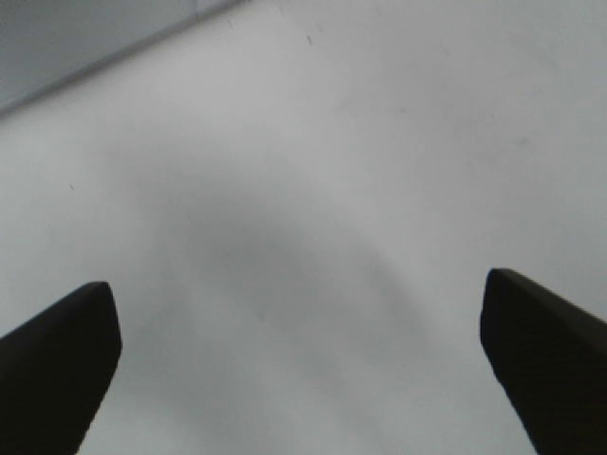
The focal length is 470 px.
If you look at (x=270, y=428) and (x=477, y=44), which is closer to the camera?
(x=270, y=428)

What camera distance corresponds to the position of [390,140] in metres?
0.28

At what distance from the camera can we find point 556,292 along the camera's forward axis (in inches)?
10.68

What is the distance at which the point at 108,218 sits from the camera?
0.775ft

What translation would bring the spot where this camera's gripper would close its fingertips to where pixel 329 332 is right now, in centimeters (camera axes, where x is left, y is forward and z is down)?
(-1.4, 11.6, 3.2)

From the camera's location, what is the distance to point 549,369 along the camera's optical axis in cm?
9.5

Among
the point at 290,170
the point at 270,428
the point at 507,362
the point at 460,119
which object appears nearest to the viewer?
the point at 507,362

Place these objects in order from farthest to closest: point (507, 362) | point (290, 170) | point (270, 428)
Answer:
point (290, 170), point (270, 428), point (507, 362)

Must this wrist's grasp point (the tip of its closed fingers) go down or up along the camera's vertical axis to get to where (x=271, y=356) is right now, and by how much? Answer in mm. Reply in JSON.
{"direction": "down", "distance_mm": 41}

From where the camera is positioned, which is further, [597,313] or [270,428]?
[597,313]

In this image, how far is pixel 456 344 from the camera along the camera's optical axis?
0.813ft

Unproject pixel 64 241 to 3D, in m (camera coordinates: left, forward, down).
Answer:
(0.115, 0.229, 0.017)

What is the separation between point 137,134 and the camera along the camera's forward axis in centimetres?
25.5

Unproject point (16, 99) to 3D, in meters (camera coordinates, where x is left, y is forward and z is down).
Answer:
(0.140, 0.232, -0.053)

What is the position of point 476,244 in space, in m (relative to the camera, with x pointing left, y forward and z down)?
(-0.101, 0.271, 0.021)

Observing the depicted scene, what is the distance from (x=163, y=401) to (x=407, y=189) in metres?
0.17

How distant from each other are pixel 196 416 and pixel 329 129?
0.17 metres

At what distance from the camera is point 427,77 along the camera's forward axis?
306mm

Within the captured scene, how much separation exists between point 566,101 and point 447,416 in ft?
0.73

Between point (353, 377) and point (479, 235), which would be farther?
point (479, 235)

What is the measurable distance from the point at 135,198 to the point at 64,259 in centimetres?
4.4

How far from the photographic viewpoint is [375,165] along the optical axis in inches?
10.89

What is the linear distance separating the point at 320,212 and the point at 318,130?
0.05 m

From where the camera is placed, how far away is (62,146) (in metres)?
0.24

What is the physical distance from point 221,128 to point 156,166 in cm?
4.2

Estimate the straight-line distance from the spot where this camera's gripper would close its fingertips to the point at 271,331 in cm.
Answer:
11.6

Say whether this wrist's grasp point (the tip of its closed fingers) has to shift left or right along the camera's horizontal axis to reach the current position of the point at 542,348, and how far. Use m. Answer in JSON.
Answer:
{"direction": "right", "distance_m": 0.049}
